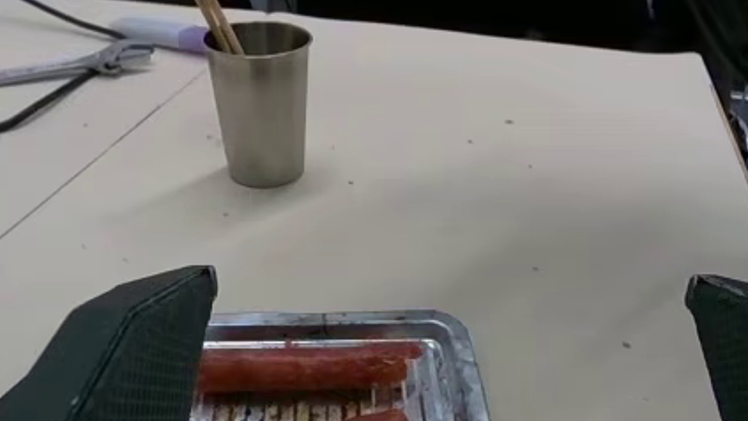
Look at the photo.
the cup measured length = 4.0 inches.
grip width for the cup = 2.0 inches.
